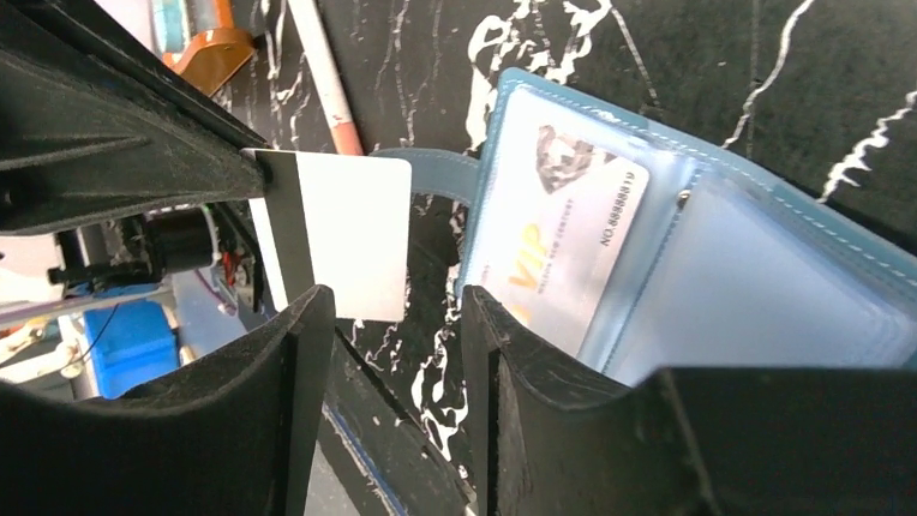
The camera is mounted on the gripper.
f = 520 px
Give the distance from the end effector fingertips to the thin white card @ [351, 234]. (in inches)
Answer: 1.4 in
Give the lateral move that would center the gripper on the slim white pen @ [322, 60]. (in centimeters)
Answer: left: 4.5 cm
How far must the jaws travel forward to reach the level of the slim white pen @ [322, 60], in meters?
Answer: 0.176 m
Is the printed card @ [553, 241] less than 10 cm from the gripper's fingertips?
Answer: yes
